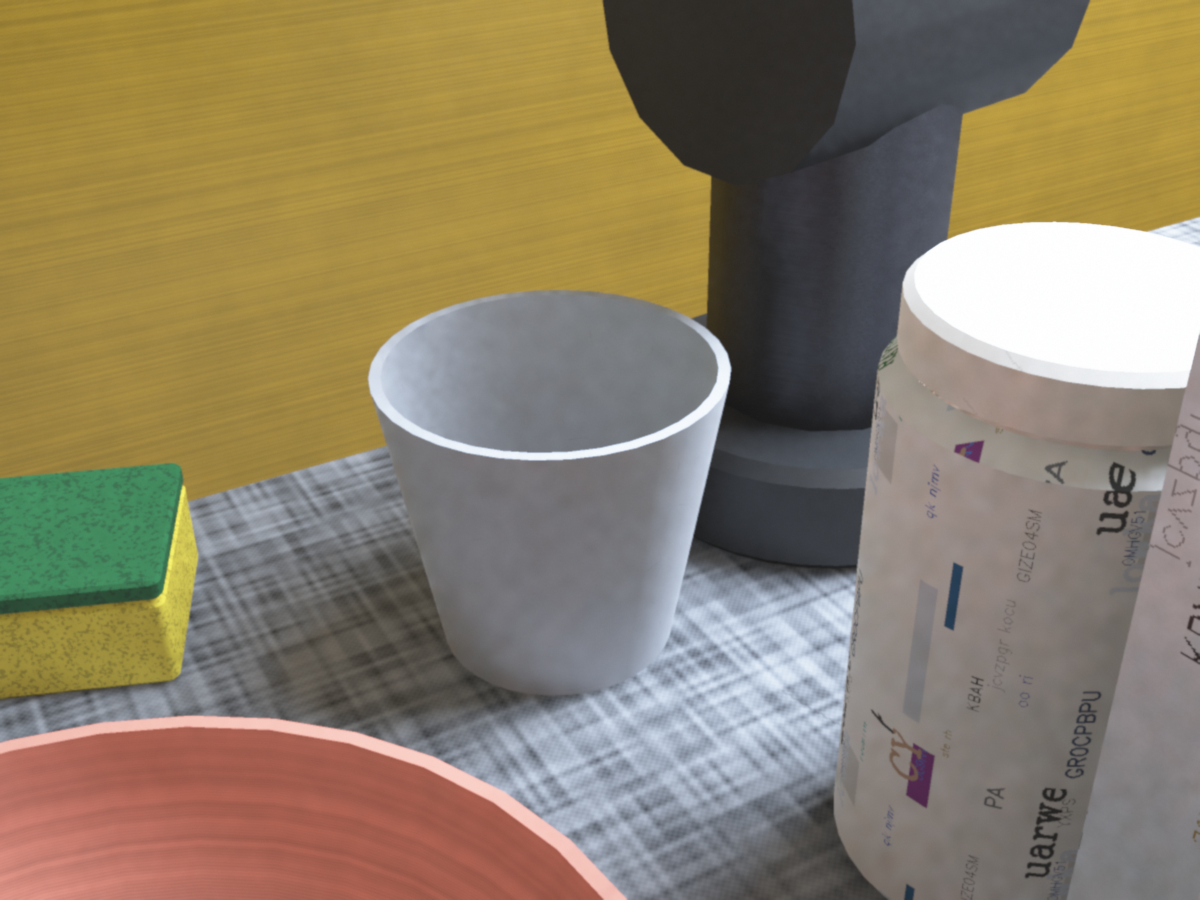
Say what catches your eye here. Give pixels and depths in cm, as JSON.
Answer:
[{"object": "jar", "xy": [1005, 549], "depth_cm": 24.9}]

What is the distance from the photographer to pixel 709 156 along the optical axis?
38.2cm

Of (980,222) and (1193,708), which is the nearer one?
(1193,708)

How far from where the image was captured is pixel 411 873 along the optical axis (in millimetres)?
264

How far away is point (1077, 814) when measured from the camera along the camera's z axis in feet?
0.904

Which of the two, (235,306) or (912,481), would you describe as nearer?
(912,481)

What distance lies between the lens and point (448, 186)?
27.84 inches

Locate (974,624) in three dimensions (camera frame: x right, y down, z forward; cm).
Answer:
(6.9, 3.2, 26.0)

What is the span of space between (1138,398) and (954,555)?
0.045 metres

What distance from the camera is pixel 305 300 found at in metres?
0.696

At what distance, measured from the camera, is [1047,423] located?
0.237 meters

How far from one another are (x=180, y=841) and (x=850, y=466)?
0.705 ft

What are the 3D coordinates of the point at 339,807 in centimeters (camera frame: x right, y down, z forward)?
(-4.9, 6.8, 26.8)

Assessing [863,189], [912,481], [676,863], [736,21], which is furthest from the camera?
[863,189]

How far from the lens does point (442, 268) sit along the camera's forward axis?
2.384 feet

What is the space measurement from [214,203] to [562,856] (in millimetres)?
483

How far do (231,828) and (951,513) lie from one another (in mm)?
149

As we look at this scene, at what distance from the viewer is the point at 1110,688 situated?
259 mm
